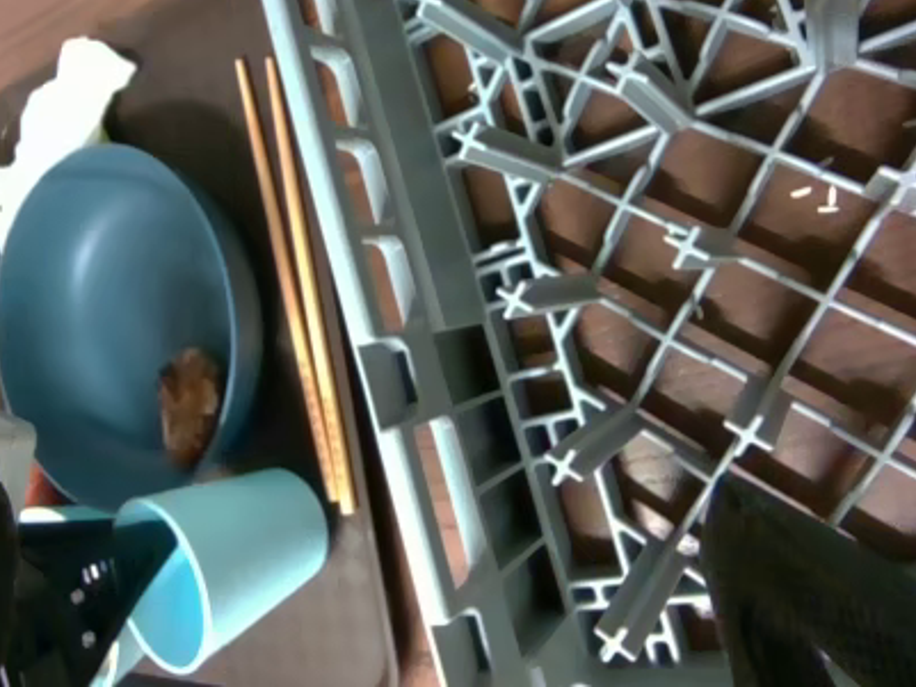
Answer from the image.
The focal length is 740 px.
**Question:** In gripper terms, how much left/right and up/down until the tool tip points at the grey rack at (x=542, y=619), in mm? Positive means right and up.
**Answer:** (+70, -177)

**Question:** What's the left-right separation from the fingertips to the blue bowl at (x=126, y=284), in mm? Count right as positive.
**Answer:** -151

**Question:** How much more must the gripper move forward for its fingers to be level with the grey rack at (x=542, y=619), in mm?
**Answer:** 139

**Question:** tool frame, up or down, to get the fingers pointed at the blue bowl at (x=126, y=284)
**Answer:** down

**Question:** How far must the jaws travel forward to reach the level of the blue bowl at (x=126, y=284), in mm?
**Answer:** 344

